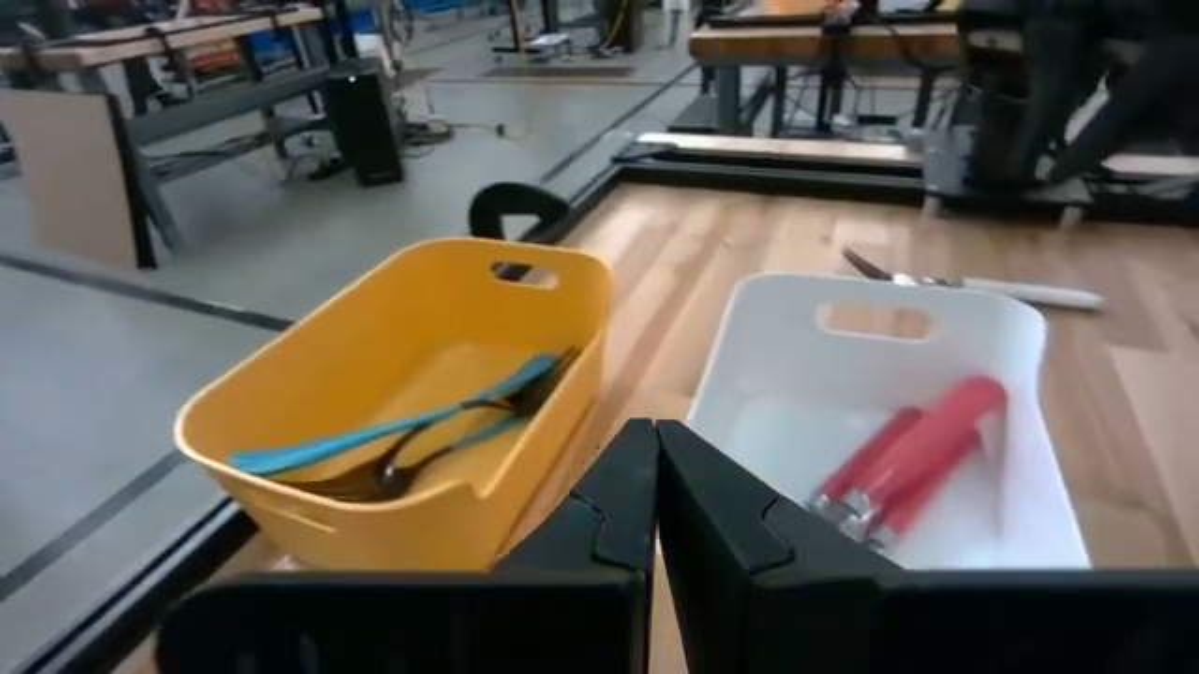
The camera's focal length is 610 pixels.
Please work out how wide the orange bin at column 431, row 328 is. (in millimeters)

203 mm

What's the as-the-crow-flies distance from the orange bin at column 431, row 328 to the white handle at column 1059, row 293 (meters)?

0.431 m

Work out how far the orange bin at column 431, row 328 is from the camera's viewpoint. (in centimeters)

40.1 cm

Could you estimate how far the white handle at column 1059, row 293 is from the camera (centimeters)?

41.7 cm

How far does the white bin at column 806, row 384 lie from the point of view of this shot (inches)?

13.3 in

